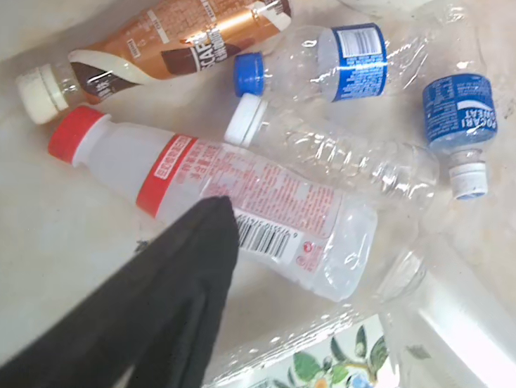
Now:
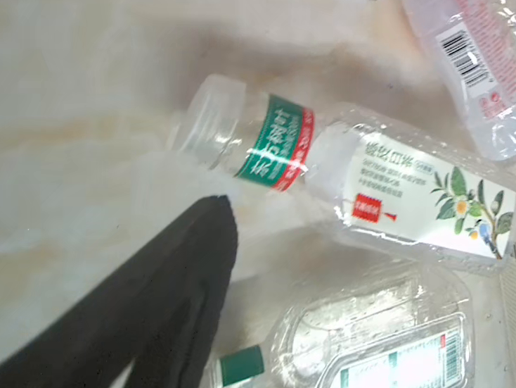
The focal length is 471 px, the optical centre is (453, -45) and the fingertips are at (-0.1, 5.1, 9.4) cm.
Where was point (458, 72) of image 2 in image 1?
[261, 253]
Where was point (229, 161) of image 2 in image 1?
out of view
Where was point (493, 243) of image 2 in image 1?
[377, 385]
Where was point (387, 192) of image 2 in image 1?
out of view
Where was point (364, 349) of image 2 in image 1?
out of view
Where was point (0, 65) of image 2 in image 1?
out of view
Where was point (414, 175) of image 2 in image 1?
out of view
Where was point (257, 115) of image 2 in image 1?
out of view
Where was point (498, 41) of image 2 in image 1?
[282, 192]
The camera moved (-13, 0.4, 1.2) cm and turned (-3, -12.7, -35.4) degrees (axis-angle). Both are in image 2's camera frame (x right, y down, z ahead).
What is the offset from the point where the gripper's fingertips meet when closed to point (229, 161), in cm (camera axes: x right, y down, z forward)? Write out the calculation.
Match in image 1: out of view, so can't triangulate
Estimated depth ≈ 22.9 cm
Right of the camera ≈ -10.9 cm
Down from the camera ≈ 9.4 cm
Offset = (right, down, depth) − fingertips = (-10.9, 9.4, 22.9) − (-0.1, 5.1, 9.4) = (-10.8, 4.3, 13.5) cm
Is that point where the fingertips would close? no
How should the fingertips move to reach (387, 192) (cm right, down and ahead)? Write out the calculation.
Match in image 1: out of view, so can't triangulate
Estimated depth ≈ 26.2 cm
Right of the camera ≈ -3.7 cm
Down from the camera ≈ 12.3 cm
Offset = (right, down, depth) − fingertips = (-3.7, 12.3, 26.2) − (-0.1, 5.1, 9.4) = (-3.6, 7.2, 16.8) cm
Is that point where the fingertips would close? no
